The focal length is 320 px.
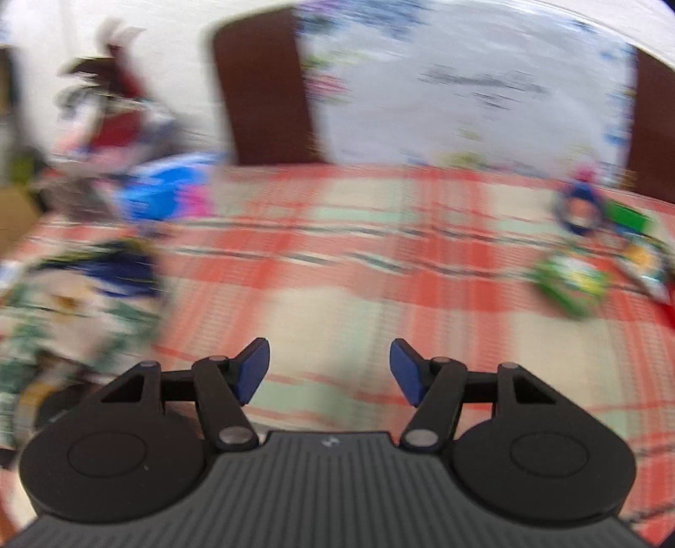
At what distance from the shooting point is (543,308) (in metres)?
0.212

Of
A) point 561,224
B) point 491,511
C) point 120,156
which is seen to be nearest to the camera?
point 491,511

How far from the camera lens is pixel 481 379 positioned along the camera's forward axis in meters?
0.087

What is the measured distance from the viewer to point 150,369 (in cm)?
8.4

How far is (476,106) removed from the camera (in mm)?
340

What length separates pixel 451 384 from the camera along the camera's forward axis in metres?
0.083

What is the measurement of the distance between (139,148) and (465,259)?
18.52 inches

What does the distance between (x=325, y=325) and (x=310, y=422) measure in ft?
0.244

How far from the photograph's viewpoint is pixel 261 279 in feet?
0.917

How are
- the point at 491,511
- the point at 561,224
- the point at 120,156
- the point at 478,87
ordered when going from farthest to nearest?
the point at 120,156
the point at 478,87
the point at 561,224
the point at 491,511

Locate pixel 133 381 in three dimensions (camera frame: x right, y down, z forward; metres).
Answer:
(-0.058, 0.032, 0.077)

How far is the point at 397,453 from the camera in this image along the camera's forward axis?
2.14 inches

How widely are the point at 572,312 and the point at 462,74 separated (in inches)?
12.21

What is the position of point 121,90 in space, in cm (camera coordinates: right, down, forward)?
(-37.1, -32.9, 40.7)

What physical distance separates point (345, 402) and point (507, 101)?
0.403 metres

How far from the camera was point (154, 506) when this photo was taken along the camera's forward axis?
1.42 inches

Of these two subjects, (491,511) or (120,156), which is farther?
(120,156)

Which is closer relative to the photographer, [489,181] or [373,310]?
[373,310]

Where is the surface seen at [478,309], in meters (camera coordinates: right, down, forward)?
(0.117, 0.029, 0.225)

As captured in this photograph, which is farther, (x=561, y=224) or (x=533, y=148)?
(x=533, y=148)

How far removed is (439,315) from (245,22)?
1.470 feet

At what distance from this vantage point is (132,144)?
38.5cm

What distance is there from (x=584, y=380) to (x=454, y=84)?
36.1 cm
